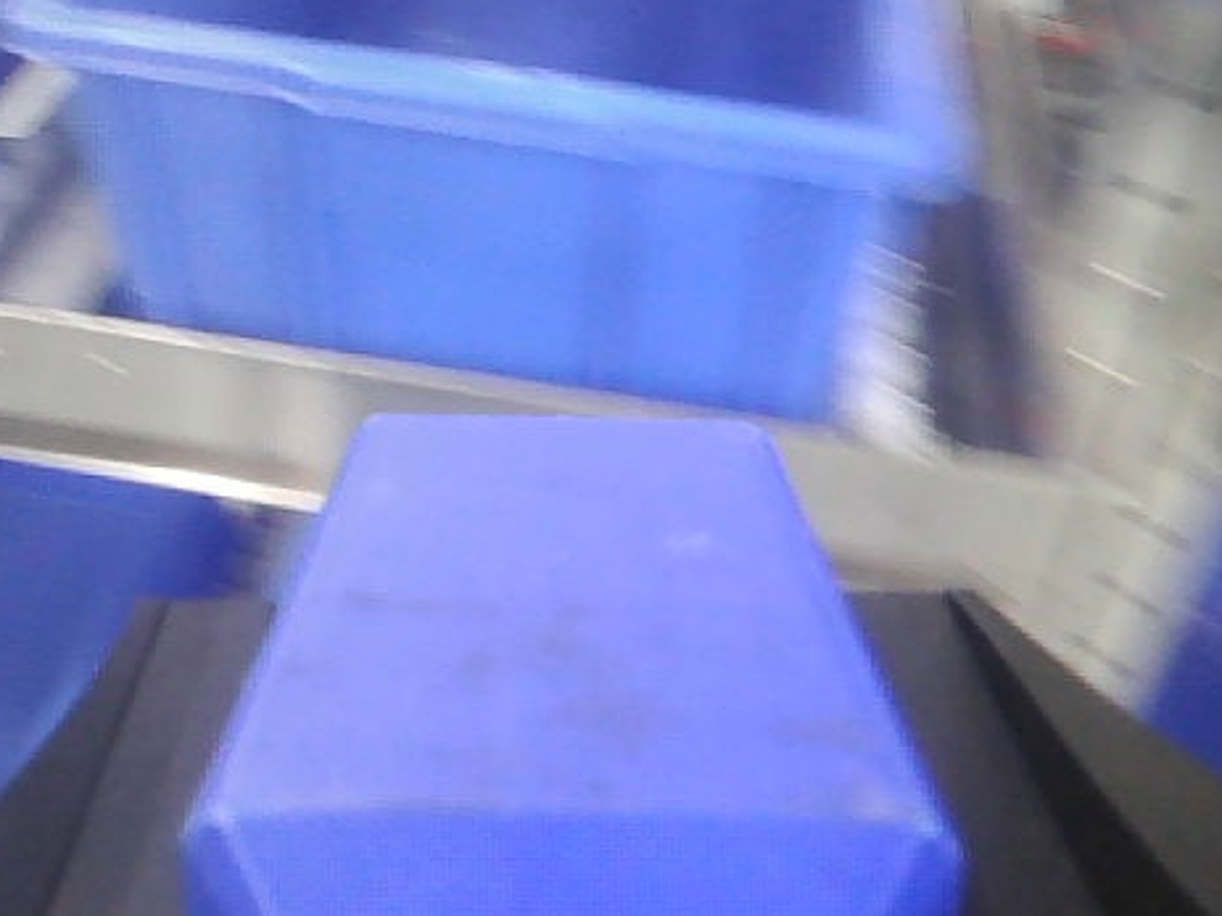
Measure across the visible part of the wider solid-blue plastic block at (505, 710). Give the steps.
Actual size ≈ 4.0 cm
Endpoints: (236, 710), (896, 710)
Apparent size = 896 - 236 = 660 px
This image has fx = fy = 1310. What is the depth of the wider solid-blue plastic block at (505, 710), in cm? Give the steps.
Depth = focal length * actual size / apparent size = 1310 * 4.0 / 660 = 7.9 cm
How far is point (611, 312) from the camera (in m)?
0.531
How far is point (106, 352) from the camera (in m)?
0.575
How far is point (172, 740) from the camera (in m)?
0.090
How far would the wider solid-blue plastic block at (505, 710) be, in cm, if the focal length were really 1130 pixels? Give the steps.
Depth = focal length * actual size / apparent size = 1130 * 4.0 / 660 = 6.8 cm
